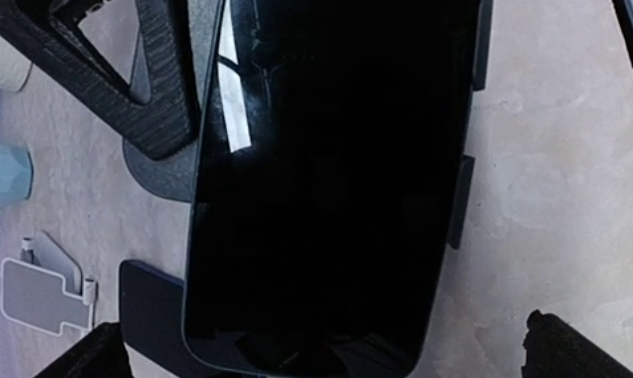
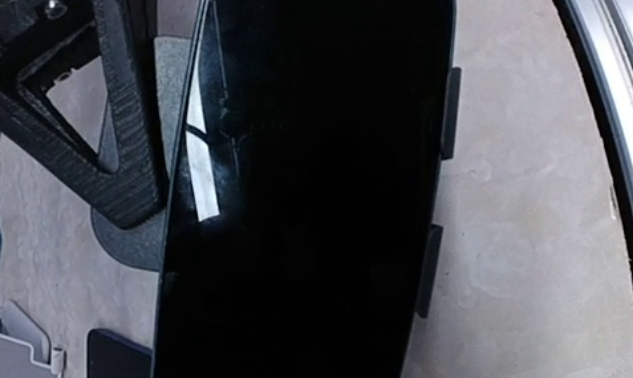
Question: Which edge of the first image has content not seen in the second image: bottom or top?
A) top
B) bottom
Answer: B) bottom

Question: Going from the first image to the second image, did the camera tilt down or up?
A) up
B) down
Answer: A) up

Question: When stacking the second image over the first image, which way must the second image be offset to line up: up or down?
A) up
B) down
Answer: A) up

